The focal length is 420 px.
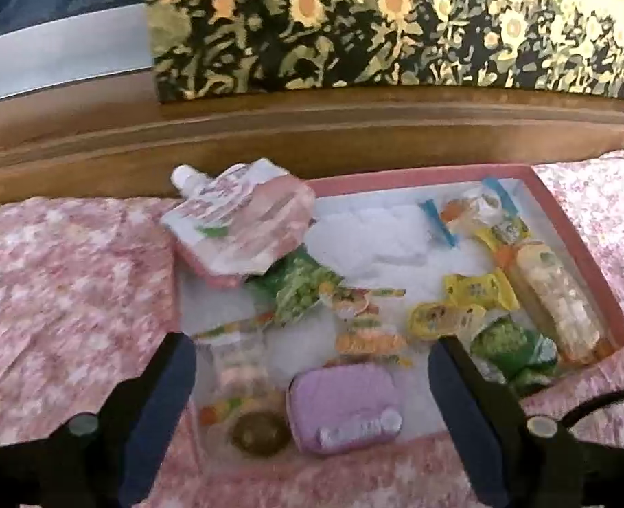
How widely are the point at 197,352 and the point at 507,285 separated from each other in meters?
0.20

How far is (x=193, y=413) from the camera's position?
0.20m

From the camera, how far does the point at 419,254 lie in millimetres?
286

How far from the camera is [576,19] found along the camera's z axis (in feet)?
0.92

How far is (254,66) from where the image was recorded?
260 millimetres

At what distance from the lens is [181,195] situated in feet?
0.85

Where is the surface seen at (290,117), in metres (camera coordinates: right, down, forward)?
(-0.015, -0.091, 0.271)

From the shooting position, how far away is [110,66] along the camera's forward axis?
31.5 centimetres

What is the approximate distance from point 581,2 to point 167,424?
0.42 meters

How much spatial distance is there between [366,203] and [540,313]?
0.479 feet

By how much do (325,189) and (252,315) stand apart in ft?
0.34

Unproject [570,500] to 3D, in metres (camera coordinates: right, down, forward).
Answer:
(0.044, 0.042, 0.052)

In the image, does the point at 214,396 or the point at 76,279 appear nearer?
the point at 214,396

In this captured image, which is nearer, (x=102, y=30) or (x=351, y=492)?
(x=351, y=492)

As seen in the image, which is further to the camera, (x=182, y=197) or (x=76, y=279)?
(x=182, y=197)

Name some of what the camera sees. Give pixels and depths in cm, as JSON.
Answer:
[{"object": "green packet", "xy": [510, 353], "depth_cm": 21.7}, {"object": "pink spout pouch", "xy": [245, 227], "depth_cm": 21.9}, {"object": "long orange-and-white packet", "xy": [554, 292], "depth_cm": 25.0}, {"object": "sunflower painting", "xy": [396, 35], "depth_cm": 26.7}, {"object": "pink-rimmed tray", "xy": [396, 178], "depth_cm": 29.6}, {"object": "purple tin", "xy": [344, 411], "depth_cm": 19.8}]

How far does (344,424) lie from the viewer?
0.20 metres

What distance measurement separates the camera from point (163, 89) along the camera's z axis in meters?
0.26
